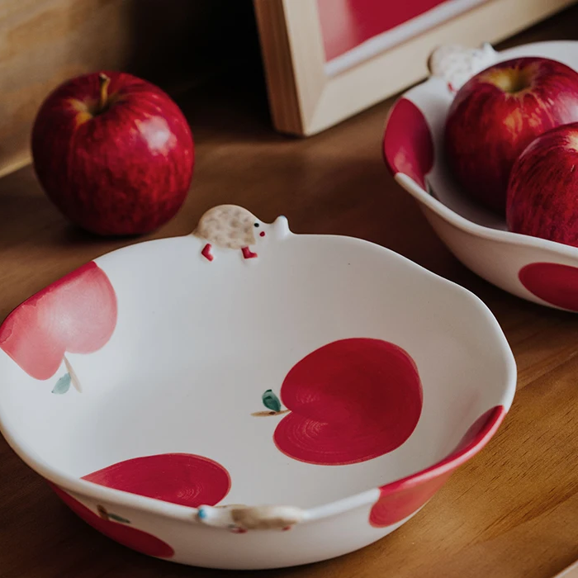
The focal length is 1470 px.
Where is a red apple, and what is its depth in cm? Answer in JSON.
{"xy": [112, 153], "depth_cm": 66.8}
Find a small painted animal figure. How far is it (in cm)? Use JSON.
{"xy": [229, 229], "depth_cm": 62.1}
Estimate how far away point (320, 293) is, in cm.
62.1
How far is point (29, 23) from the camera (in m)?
0.764
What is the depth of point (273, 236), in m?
0.621
